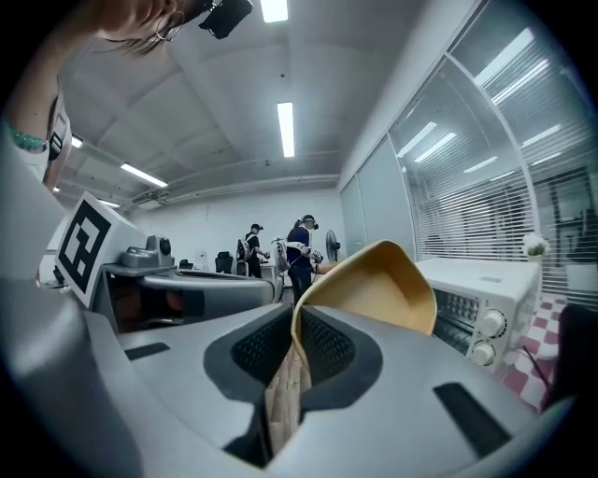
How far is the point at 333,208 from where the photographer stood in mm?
3595

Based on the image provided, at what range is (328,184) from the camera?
3.704 metres

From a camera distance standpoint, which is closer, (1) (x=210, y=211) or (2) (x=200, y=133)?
(2) (x=200, y=133)

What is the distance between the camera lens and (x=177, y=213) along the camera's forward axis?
354.7cm

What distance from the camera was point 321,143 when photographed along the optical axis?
291.0 centimetres

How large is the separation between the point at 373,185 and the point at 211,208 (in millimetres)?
3950

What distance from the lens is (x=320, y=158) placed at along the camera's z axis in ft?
10.746

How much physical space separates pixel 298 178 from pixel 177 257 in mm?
4111

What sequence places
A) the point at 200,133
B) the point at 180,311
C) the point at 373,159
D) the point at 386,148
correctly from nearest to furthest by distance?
the point at 180,311 < the point at 386,148 < the point at 373,159 < the point at 200,133

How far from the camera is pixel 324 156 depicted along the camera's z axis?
3.231m

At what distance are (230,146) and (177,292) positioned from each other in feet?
12.525

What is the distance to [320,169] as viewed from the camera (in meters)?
3.510

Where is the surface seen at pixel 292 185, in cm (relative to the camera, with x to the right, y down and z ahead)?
(-17.9, -139.1, 368.3)

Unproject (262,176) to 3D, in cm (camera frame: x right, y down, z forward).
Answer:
(-99.0, -158.3, 350.4)

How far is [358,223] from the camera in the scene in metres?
2.638

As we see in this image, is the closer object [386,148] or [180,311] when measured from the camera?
[180,311]

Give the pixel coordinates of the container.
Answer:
(369,289)

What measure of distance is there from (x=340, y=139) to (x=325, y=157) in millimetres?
589
